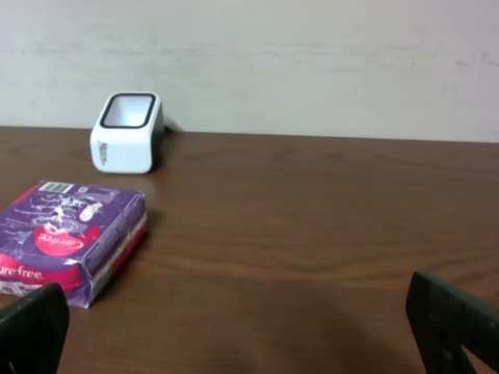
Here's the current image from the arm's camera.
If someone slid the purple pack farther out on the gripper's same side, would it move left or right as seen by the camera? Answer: left
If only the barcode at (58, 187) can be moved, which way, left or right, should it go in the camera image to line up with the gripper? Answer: right
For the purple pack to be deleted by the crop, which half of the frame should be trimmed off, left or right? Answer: left
